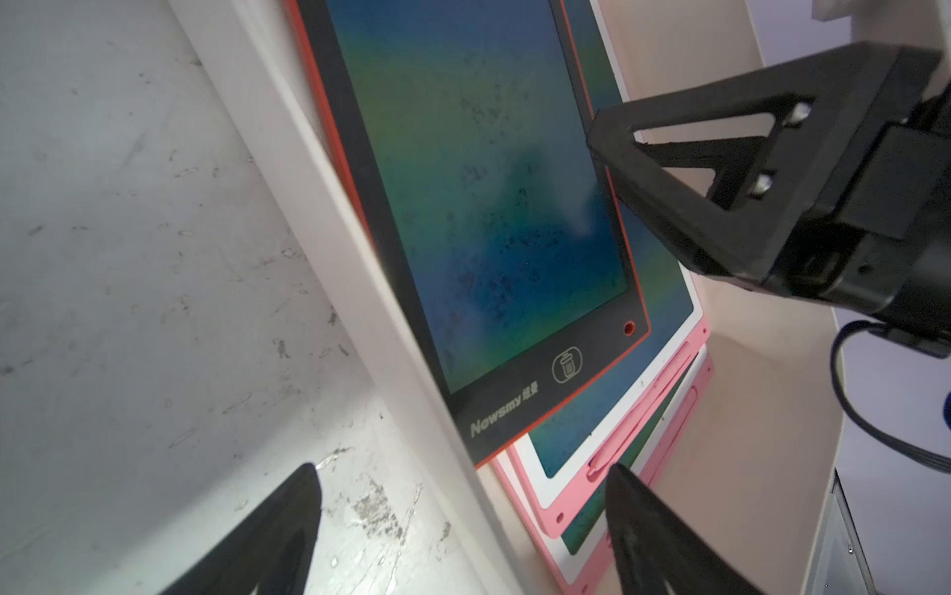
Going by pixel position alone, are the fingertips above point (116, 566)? yes
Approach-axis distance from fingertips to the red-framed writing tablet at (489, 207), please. about 5.9 cm
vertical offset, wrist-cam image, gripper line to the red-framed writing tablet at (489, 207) 5.9 cm up
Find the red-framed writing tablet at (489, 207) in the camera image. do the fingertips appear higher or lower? lower
